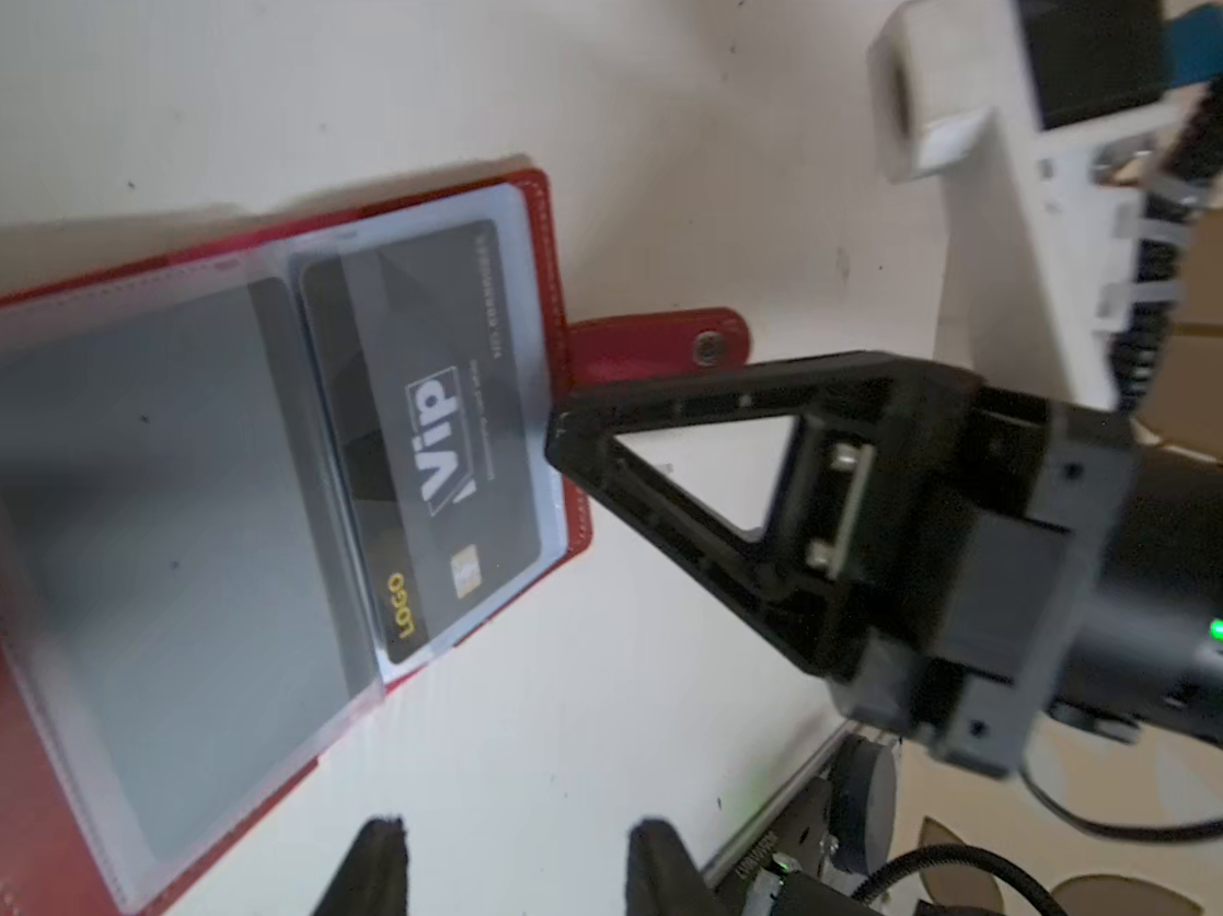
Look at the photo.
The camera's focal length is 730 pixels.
Query: Figure out the length of the black Vip credit card.
Result: Maybe 0.090 metres.
